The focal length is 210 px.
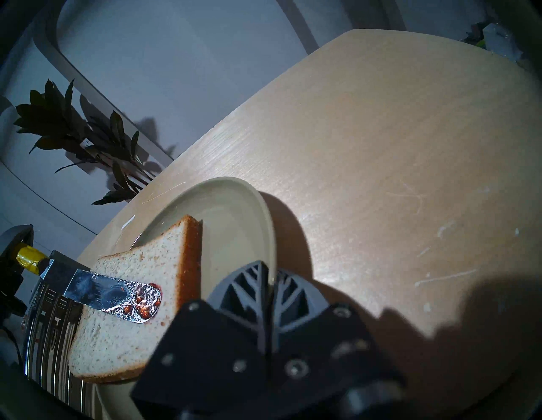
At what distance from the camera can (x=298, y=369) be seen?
53mm

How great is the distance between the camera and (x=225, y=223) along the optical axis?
16.2 cm

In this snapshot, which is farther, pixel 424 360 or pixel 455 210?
pixel 455 210

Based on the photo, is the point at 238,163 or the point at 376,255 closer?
the point at 376,255

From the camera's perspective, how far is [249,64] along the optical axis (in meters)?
1.23

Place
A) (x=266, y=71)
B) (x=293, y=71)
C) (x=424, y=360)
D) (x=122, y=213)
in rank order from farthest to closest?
(x=266, y=71), (x=122, y=213), (x=293, y=71), (x=424, y=360)

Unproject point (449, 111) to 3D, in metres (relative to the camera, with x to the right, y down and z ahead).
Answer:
(0.119, -0.065, 0.113)

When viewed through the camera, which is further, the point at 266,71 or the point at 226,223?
the point at 266,71

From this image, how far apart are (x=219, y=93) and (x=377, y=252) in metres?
1.67

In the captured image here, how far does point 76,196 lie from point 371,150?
95.92 inches

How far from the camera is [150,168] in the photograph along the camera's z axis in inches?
59.90

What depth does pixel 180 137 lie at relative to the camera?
1603 mm

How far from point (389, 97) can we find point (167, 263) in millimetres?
218

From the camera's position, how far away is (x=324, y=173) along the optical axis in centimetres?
14.6

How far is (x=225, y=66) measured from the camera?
3.971 ft

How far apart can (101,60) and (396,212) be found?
1.88 metres

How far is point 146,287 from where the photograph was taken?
14.2cm

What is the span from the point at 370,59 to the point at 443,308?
0.25 meters

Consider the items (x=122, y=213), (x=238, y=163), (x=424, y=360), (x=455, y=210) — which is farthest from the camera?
(x=122, y=213)

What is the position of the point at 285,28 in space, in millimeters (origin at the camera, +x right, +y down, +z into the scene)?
(106, -1117, 1110)

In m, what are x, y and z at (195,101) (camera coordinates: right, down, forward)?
(-0.543, -0.808, 1.452)

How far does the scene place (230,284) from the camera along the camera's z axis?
0.09 metres

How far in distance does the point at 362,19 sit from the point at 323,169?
1898 millimetres
